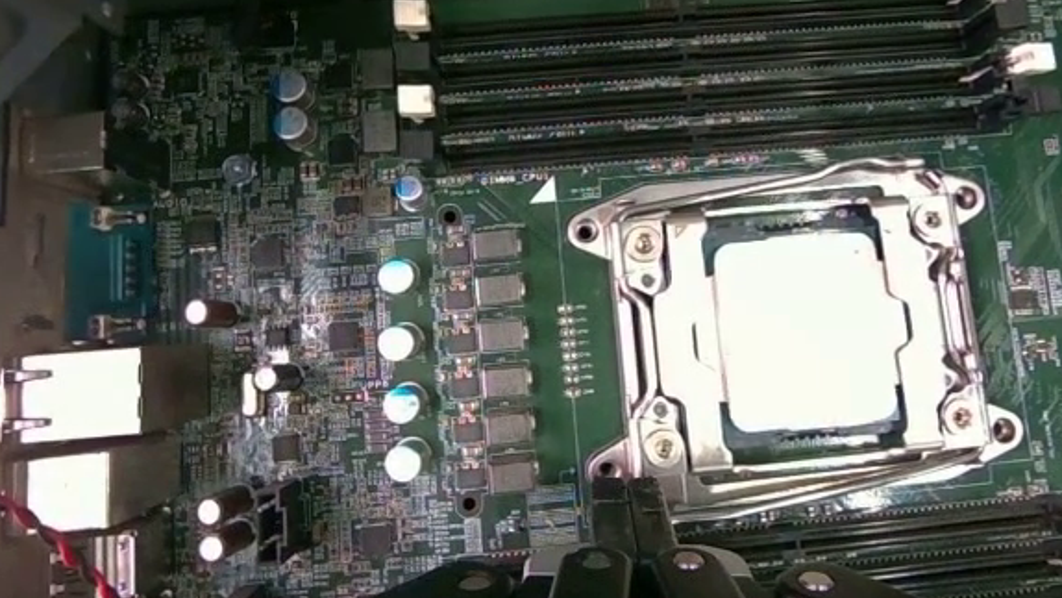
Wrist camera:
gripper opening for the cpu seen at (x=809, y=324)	4.5 centimetres
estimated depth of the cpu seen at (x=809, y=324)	16.7 centimetres
